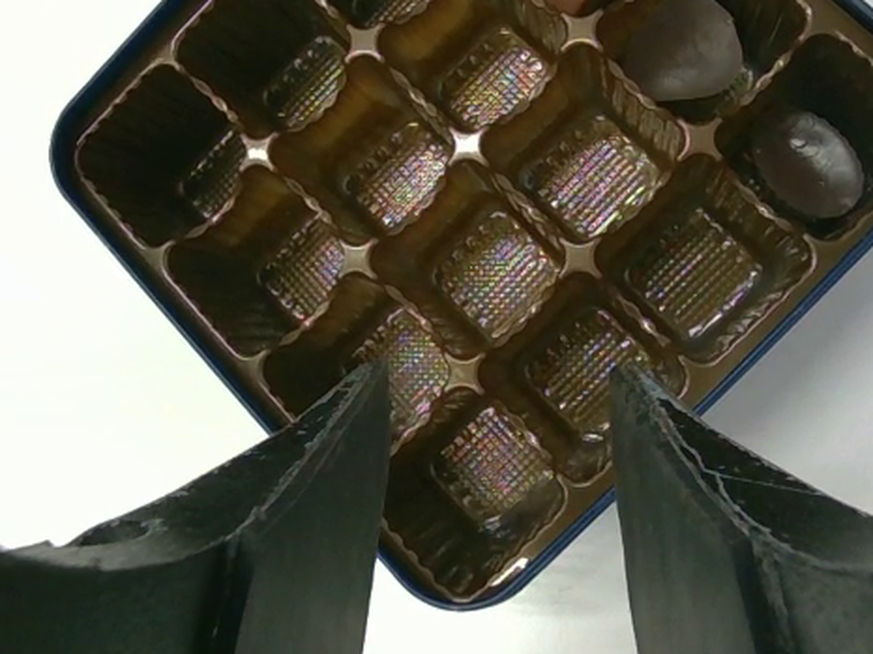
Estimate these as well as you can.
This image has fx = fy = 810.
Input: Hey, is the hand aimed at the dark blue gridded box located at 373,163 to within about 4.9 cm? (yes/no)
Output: no
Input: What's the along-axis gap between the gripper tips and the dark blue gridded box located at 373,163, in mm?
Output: 116 mm in the pointing direction.
